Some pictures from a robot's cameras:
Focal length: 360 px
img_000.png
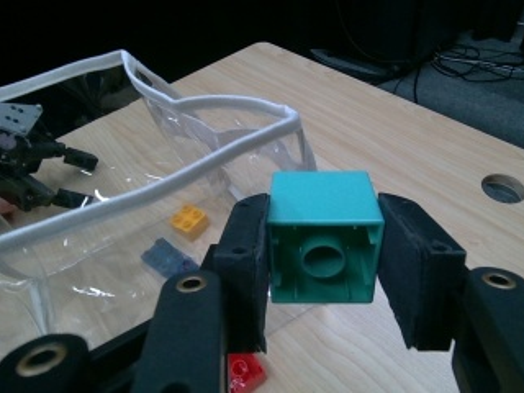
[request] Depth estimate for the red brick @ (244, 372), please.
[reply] ~29.1 cm
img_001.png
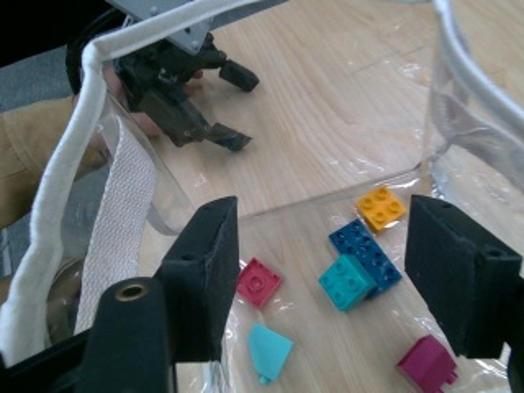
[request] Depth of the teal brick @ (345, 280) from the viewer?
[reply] ~26.6 cm
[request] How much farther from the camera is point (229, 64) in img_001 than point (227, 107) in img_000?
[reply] 14.1 cm
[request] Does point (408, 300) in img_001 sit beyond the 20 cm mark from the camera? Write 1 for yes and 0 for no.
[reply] 1
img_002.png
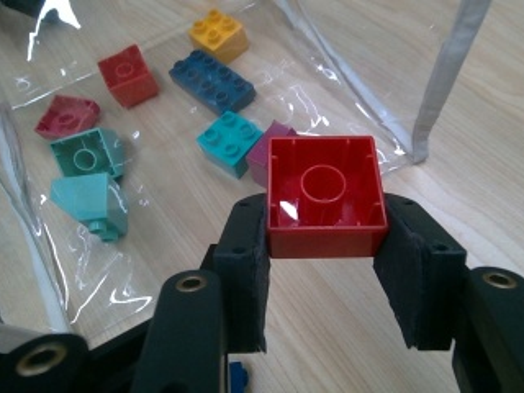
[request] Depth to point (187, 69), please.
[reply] ~27.2 cm
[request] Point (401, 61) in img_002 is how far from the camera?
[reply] ~26.4 cm
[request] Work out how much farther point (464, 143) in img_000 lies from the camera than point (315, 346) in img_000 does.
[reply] ~14.8 cm
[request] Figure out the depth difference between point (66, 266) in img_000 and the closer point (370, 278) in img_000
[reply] ~31.8 cm
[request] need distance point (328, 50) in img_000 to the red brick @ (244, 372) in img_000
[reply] ~183.8 cm
